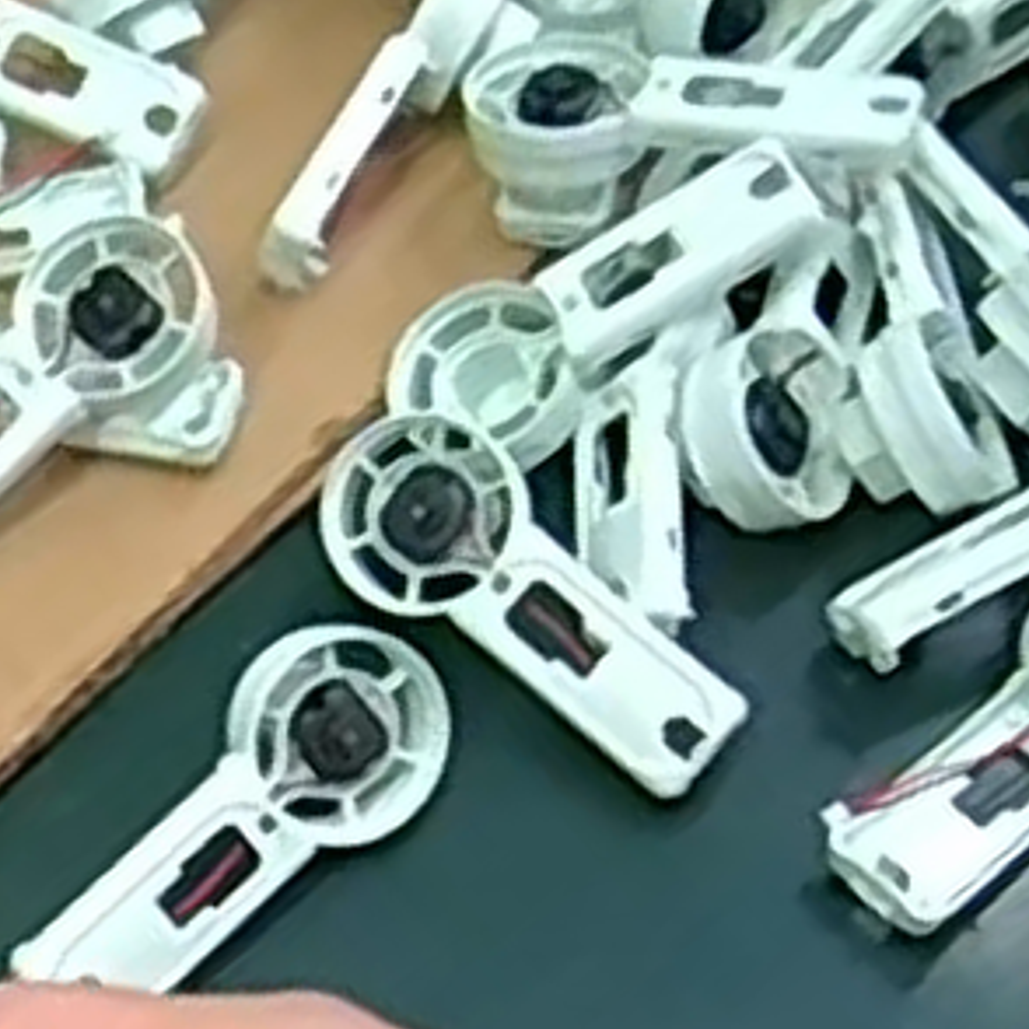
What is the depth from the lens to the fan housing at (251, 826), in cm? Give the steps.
Edge pixels: (399, 636), (112, 985)
Real size across the view ≈ 8.5 cm
Apparent size = √((399 - 112)² + (985 - 636)²) = 452 px
Focal length ≈ 2280 px
Depth = focal length · real size / apparent size = 2280 · 8.5 / 452 = 42.9 cm
